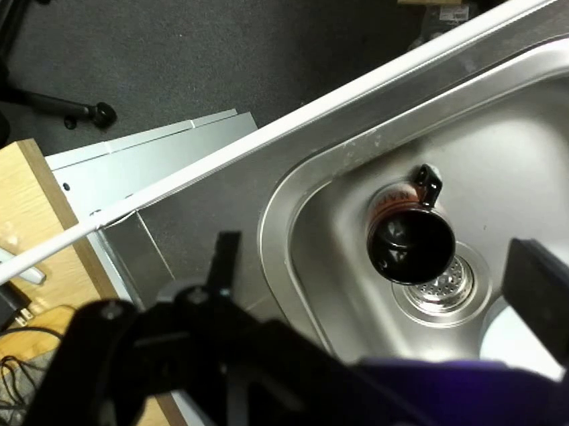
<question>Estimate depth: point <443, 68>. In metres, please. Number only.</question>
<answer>0.410</answer>
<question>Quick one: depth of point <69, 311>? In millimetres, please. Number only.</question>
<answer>541</answer>
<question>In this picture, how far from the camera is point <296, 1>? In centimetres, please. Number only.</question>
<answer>130.8</answer>
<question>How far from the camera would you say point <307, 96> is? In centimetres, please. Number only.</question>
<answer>135.0</answer>
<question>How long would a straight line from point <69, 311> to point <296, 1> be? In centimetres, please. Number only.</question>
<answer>105.7</answer>
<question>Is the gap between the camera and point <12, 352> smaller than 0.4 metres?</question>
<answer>no</answer>
